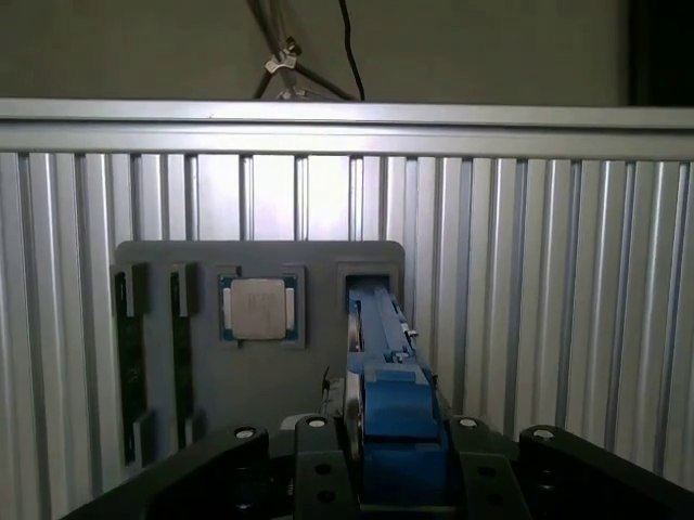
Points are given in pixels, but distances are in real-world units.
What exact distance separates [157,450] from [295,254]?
0.577 ft

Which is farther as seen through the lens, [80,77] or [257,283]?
[80,77]

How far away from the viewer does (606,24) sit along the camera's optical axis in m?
1.077

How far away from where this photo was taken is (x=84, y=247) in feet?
1.018

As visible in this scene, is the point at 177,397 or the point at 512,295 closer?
the point at 177,397

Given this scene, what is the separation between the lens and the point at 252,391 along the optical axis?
1.022 feet

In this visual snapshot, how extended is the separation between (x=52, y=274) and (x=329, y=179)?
0.709 ft

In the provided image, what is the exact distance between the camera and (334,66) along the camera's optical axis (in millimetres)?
1056

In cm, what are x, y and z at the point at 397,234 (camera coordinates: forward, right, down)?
(31.0, 3.5, -2.0)

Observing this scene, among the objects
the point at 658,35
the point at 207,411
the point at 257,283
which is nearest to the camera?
the point at 257,283

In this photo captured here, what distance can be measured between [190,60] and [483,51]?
0.739m

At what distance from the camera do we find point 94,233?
1.010ft

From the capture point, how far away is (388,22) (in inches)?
41.75

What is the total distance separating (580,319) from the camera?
0.318 meters

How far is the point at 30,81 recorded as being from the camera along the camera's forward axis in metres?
1.065

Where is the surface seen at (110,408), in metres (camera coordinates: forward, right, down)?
(0.321, -0.182, 0.112)

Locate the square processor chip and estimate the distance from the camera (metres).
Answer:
[257,308], 0.292 metres

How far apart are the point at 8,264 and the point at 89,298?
6.3cm
